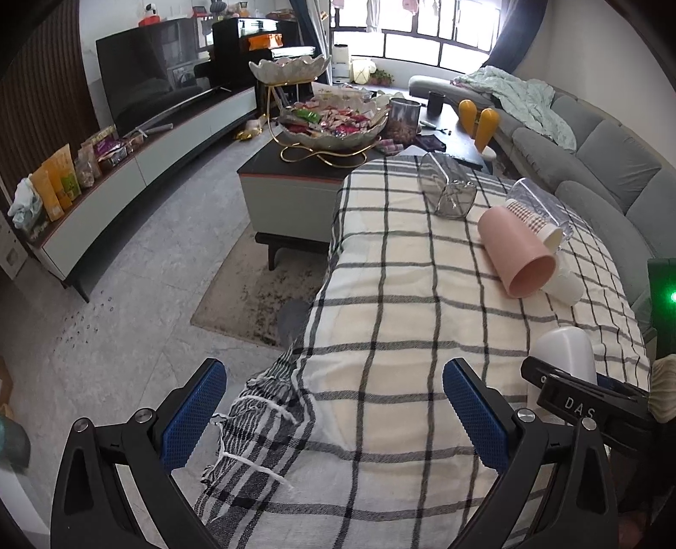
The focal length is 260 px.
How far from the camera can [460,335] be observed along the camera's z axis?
23.3 centimetres

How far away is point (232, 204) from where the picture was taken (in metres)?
1.198

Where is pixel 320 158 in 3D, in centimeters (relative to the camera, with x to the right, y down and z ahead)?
(-4.0, -27.8, 58.3)

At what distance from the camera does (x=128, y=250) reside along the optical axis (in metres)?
1.002

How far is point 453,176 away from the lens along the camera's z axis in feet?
1.023

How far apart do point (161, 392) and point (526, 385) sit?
2.854ft

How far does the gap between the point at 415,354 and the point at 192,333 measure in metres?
0.764

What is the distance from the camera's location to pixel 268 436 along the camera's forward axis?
158 millimetres

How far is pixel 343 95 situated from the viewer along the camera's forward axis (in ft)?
2.154

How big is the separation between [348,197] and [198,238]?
3.038 ft

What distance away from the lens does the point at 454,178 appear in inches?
12.18

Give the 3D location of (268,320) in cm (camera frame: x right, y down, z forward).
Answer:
(-21.4, 14.0, 77.9)

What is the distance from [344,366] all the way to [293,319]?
580mm

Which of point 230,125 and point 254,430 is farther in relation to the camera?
point 230,125

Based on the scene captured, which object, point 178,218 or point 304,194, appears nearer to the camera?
point 304,194

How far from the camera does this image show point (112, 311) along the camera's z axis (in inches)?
30.68

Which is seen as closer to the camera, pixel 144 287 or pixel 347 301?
pixel 347 301

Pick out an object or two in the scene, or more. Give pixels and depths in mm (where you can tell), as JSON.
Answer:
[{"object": "grey sofa", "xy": [607, 167]}, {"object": "snack bowl", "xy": [333, 124], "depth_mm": 581}, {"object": "cloth", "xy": [402, 338], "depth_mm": 231}]
